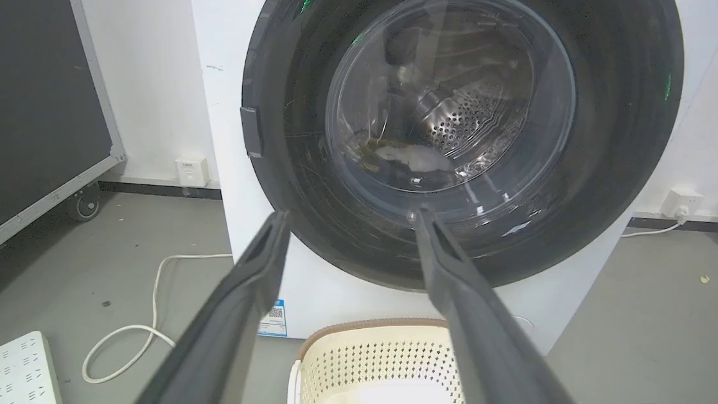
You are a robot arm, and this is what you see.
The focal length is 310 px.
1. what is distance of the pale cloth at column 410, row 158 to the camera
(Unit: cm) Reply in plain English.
Seen from the camera, the pale cloth at column 410, row 158 lies at a depth of 47.8 centimetres.
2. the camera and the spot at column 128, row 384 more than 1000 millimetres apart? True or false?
False.
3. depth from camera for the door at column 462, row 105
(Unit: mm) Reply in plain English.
The estimated depth of the door at column 462, row 105 from the camera is 438 millimetres.
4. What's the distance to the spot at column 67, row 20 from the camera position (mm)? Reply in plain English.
The spot at column 67, row 20 sits 836 millimetres from the camera.
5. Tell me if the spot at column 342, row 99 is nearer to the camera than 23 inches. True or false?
True.
